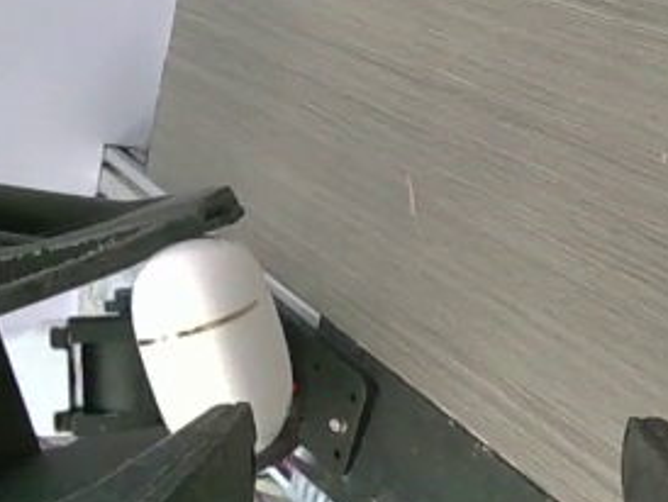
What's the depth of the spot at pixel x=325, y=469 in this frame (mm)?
599mm

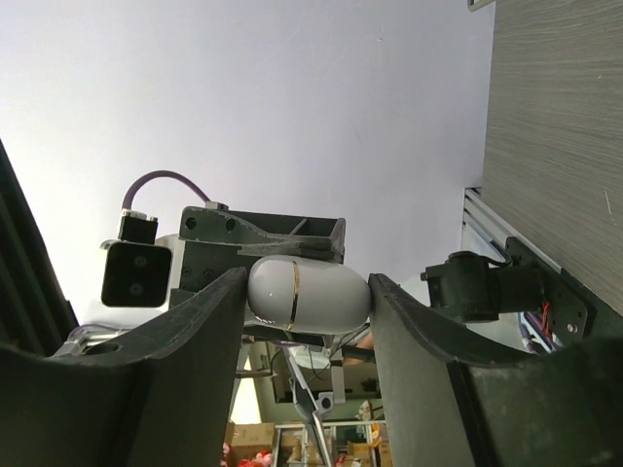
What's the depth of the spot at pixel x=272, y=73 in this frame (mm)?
690mm

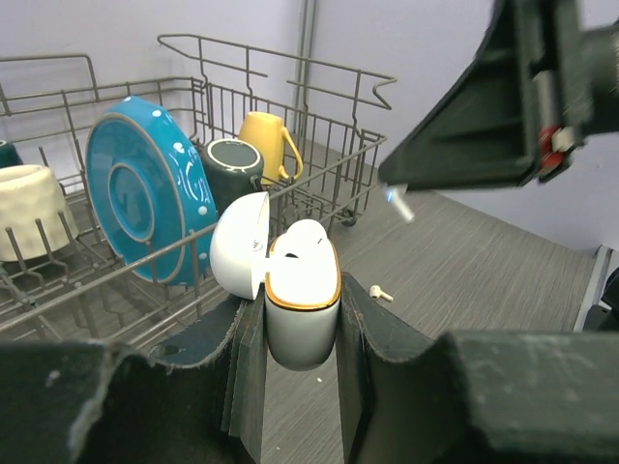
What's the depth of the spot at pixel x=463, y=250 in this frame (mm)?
618mm

